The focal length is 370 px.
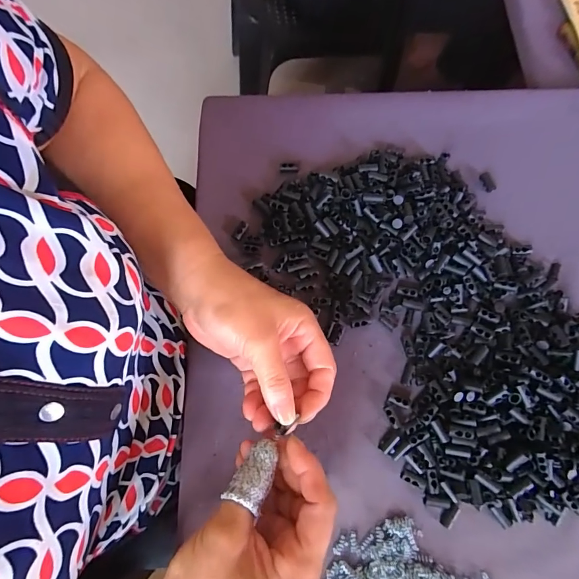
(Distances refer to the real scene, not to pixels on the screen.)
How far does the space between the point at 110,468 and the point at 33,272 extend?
0.446 ft

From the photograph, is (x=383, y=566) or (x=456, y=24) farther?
(x=456, y=24)

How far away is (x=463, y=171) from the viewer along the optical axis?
36.4 cm

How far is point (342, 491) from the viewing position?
292 mm

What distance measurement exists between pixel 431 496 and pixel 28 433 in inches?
10.93

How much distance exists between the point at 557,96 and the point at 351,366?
1.168ft

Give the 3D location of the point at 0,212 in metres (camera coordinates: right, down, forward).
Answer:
(-0.131, -0.035, 0.170)

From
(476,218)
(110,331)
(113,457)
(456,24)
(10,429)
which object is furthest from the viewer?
(456,24)

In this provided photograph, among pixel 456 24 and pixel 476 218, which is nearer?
pixel 476 218

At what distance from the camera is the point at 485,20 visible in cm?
64.4

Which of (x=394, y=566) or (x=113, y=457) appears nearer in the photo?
(x=113, y=457)

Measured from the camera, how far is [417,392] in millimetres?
313

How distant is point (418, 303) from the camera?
329 millimetres

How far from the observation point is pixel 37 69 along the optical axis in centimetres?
22.8

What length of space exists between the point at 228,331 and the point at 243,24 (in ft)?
2.435

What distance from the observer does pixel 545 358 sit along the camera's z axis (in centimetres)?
31.1

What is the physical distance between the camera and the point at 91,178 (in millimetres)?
272

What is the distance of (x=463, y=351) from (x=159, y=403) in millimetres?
255

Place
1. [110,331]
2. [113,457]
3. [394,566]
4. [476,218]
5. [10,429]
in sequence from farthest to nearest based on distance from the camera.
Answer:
[476,218]
[394,566]
[113,457]
[110,331]
[10,429]

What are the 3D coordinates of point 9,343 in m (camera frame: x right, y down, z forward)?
(-0.132, 0.026, 0.176)

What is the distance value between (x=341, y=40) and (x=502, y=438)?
2.345ft

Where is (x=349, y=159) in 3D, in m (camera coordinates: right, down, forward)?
(0.058, -0.128, 0.365)

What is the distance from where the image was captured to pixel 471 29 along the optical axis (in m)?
0.659
